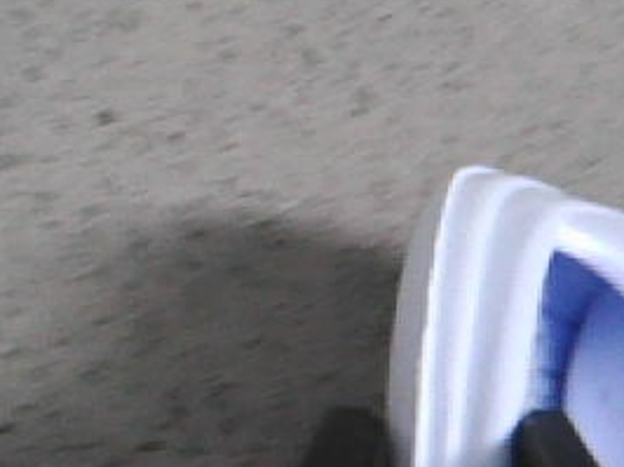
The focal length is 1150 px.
1. Can you tell how far pixel (x=181, y=24) is from the camera?
Options: 2.4 in | 5.0 in | 20.3 in | 10.0 in
10.0 in
2. Depth estimate for pixel (x=186, y=83), please.
Options: 6.0 in | 9.8 in
9.8 in
3. Looking at this photo, is pixel (x=409, y=268) or pixel (x=26, y=36) farther from where the picture was taken?
Options: pixel (x=26, y=36) | pixel (x=409, y=268)
pixel (x=26, y=36)
